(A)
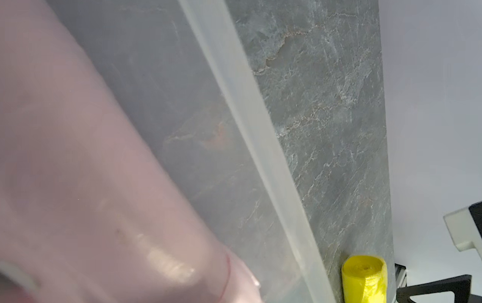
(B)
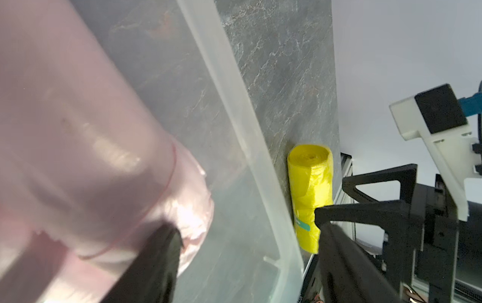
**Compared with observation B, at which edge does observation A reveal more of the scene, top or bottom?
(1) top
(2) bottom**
(1) top

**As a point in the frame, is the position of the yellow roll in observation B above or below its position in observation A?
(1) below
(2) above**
(2) above

